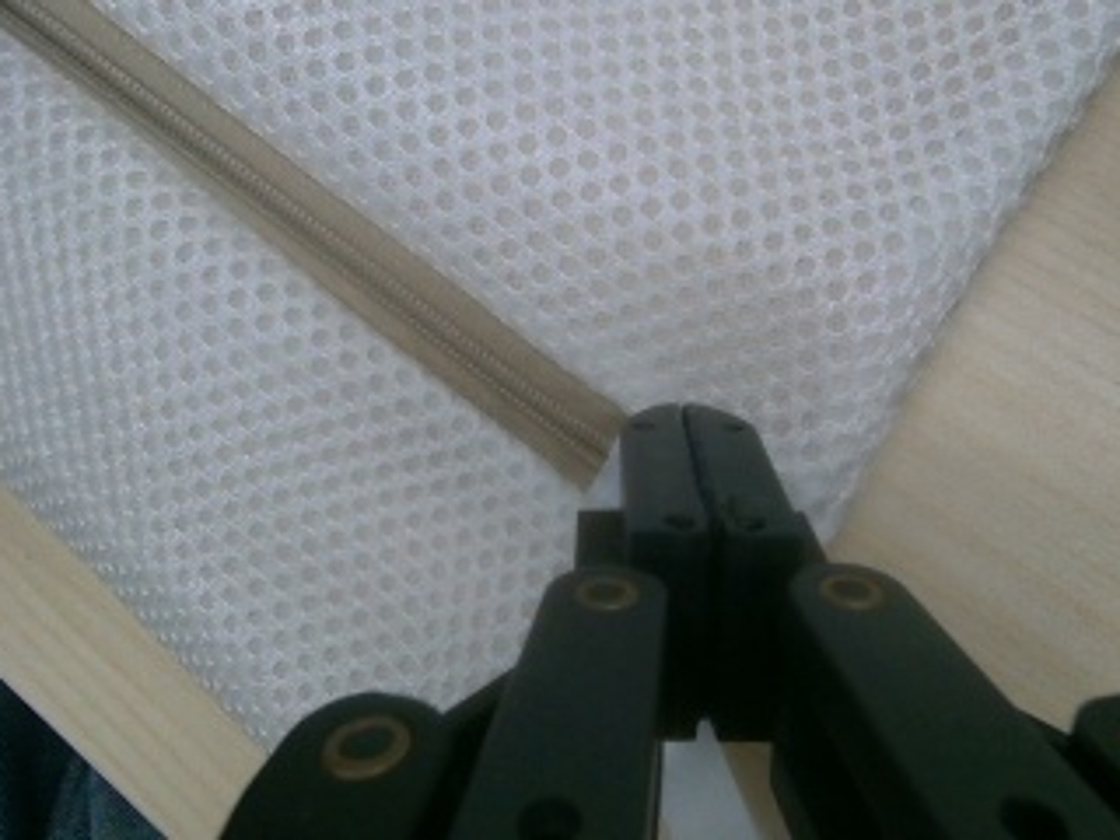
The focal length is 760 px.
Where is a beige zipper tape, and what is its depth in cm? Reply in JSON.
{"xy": [383, 281], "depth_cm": 11.9}
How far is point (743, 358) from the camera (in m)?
0.109
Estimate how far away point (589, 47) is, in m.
0.118
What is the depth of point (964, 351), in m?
0.108
